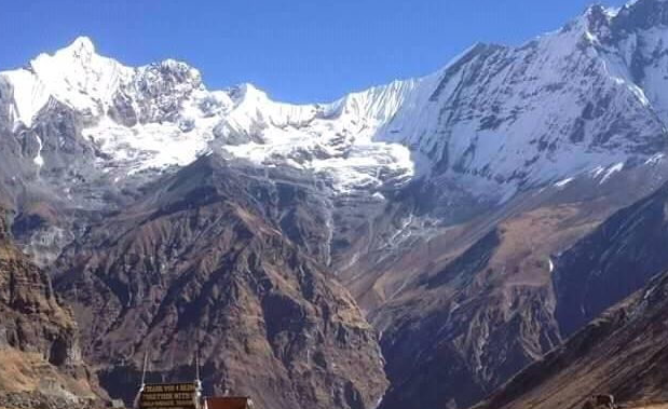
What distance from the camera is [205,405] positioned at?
141ft

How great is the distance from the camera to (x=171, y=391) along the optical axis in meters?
42.4

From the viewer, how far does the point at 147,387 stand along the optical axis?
42.7 meters

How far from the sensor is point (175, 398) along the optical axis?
139 feet

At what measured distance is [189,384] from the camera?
42.1 meters
